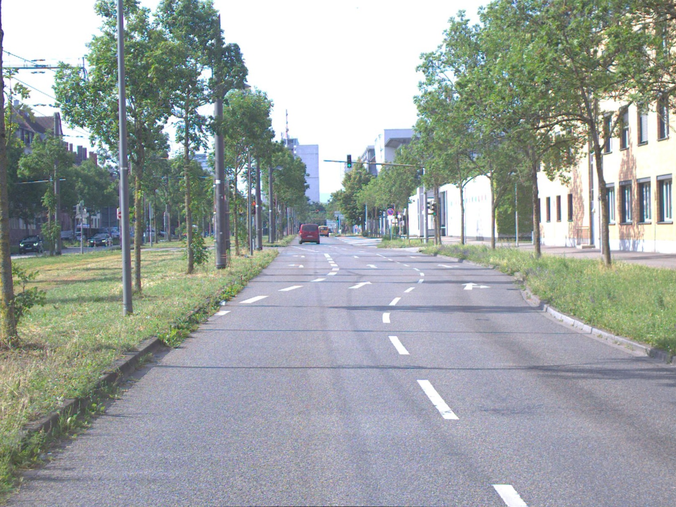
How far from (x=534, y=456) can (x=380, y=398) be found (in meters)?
3.38

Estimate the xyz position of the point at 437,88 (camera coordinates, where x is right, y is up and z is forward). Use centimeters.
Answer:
(374, 618, 5440)

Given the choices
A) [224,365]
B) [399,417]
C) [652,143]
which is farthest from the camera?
[652,143]

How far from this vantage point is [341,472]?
9353 mm

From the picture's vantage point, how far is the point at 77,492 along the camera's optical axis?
331 inches

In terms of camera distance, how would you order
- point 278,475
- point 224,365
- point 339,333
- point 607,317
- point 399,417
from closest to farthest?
point 278,475 → point 399,417 → point 224,365 → point 339,333 → point 607,317

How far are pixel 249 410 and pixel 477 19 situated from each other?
43473 mm

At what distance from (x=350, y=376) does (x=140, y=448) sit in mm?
5153

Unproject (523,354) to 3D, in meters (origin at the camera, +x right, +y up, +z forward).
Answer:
(2.31, -1.26, 18.10)

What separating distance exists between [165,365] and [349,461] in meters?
6.71

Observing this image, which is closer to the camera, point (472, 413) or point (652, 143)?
point (472, 413)

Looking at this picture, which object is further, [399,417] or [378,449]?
[399,417]

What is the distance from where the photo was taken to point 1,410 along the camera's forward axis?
10449mm

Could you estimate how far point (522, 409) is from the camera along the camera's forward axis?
12662 mm

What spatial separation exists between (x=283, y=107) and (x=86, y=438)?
45.3m

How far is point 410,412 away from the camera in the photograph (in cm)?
1226

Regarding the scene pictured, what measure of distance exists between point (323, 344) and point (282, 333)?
5.98 ft

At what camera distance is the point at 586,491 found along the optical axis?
8.80 m

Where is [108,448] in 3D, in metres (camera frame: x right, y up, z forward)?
(-1.62, -1.37, 10.19)

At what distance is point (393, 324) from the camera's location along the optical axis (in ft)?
76.9

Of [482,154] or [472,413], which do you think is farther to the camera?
[482,154]

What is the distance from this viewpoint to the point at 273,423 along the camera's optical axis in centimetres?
1149

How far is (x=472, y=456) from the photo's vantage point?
1005 cm
